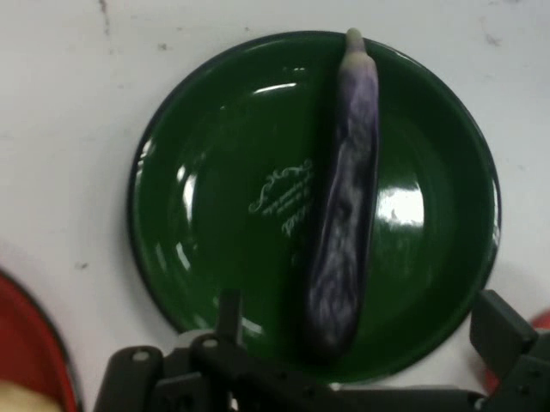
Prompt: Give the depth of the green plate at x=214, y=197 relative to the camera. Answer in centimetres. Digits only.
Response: 34.9

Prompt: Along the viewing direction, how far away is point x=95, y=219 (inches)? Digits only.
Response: 13.5

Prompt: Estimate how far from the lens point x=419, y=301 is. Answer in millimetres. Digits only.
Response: 328

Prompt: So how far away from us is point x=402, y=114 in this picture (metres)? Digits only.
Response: 0.365

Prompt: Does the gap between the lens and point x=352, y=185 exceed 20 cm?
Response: Yes.

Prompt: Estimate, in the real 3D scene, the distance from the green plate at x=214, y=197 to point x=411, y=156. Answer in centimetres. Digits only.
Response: 13.8

